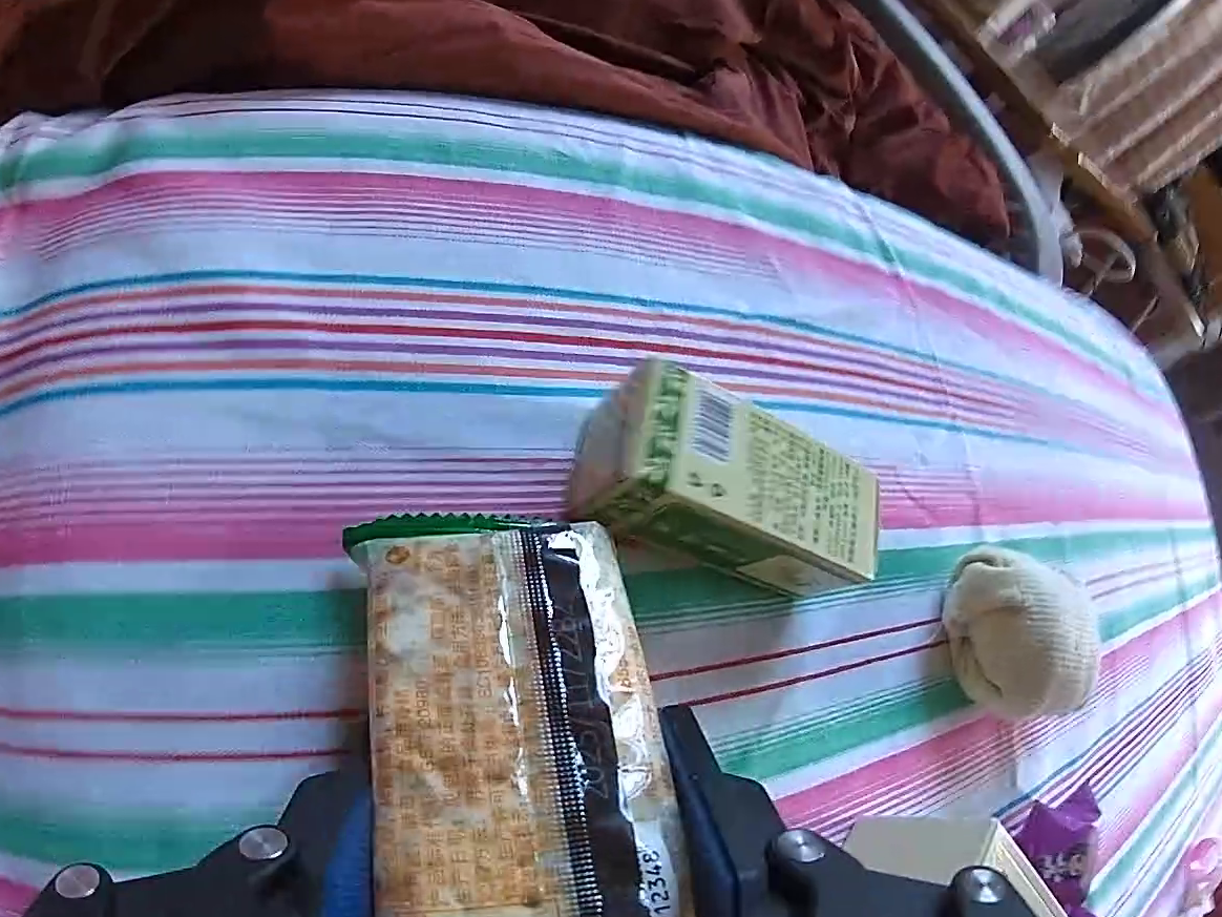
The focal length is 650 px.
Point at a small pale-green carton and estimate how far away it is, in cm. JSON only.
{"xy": [738, 482], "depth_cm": 13.2}
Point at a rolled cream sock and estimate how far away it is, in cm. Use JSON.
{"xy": [1022, 645], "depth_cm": 15.6}
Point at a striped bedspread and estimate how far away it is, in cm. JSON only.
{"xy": [124, 466], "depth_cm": 12.1}
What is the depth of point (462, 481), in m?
0.144
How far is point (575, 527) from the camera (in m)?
0.124
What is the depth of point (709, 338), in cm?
17.8
